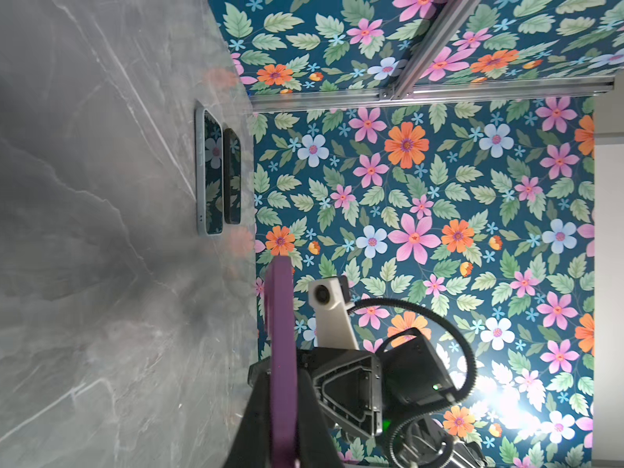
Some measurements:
distant one of the spot at pixel (581, 354), the spot at pixel (239, 296) ... The spot at pixel (581, 354).
the spot at pixel (555, 183) vs the spot at pixel (348, 46) nearer ... The spot at pixel (348, 46).
range to the spot at pixel (91, 255) ... 148 millimeters.
the spot at pixel (499, 364) range from camera ... 792 millimeters.
the spot at pixel (267, 217) camera distance ... 760 millimeters.
3D distance between the spot at pixel (267, 217) and the spot at pixel (91, 255) ... 615 millimeters.
